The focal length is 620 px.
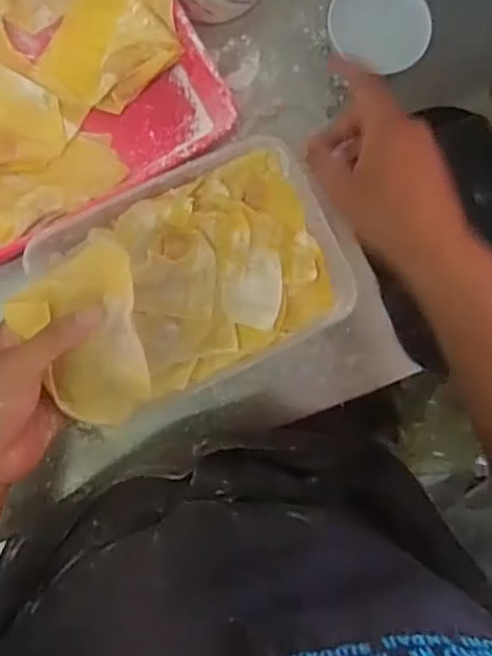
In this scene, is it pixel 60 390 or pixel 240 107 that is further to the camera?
pixel 240 107

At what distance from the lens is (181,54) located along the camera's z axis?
1.733 ft

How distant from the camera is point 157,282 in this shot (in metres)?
0.51

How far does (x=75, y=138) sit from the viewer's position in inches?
21.19

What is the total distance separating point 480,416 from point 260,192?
0.818 ft

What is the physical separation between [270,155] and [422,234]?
0.18 metres

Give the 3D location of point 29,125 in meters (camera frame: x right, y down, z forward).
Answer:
(-0.194, -0.182, 0.526)

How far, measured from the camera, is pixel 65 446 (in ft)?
1.82

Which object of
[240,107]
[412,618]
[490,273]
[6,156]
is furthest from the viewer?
[240,107]

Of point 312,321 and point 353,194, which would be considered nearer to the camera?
point 353,194

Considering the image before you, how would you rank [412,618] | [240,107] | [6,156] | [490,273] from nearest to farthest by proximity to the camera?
[412,618] → [490,273] → [6,156] → [240,107]

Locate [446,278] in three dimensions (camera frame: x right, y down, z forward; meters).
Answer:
(0.126, -0.034, 0.410)

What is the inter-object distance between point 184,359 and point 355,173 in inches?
8.31

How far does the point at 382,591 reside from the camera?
0.967 ft

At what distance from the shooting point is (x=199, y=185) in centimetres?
51.9

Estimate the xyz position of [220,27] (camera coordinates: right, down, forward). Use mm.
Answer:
(-24, -289, 566)

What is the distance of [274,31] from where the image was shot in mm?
579

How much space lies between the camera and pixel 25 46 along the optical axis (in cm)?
53.7

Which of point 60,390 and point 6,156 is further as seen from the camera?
point 6,156

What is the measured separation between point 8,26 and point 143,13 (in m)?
0.13

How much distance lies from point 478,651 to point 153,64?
18.54 inches

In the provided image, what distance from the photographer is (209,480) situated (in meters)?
0.42

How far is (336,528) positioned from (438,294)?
0.517 ft
